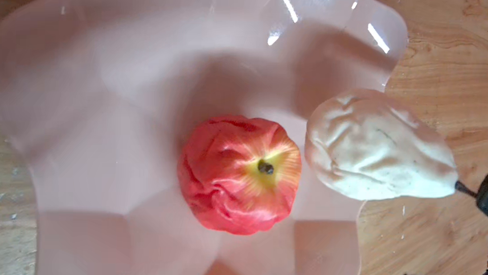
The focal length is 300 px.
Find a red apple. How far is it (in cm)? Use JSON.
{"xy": [239, 163], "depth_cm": 15.6}
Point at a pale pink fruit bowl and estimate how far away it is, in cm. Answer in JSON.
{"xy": [215, 14], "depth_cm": 19.2}
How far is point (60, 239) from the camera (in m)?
0.13
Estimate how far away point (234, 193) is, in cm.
15.3
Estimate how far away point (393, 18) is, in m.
0.22
